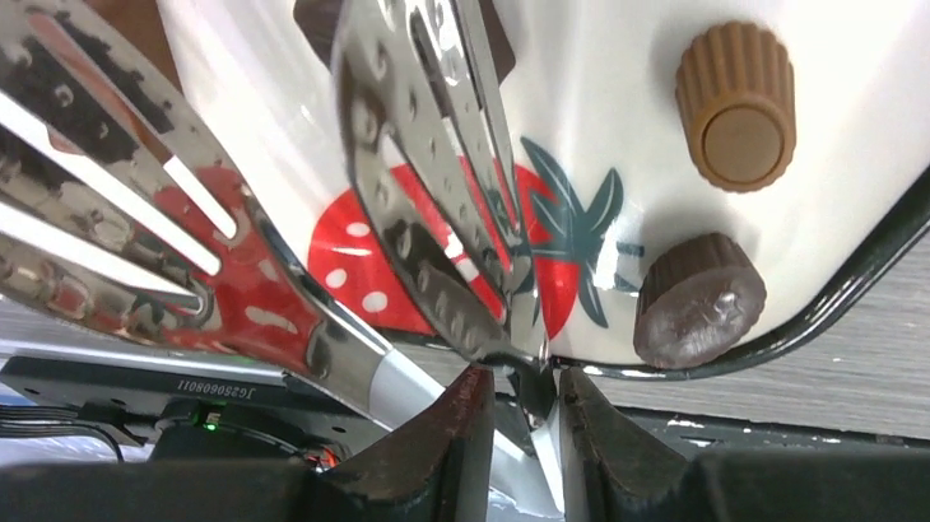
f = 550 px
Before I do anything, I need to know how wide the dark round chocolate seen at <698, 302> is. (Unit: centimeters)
approx. 3.4 centimeters
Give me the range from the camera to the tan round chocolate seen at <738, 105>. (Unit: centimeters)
approx. 8.4 centimeters
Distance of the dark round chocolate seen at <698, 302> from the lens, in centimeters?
approx. 12.2 centimeters
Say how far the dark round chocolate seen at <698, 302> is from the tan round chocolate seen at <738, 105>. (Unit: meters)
approx. 0.049 meters
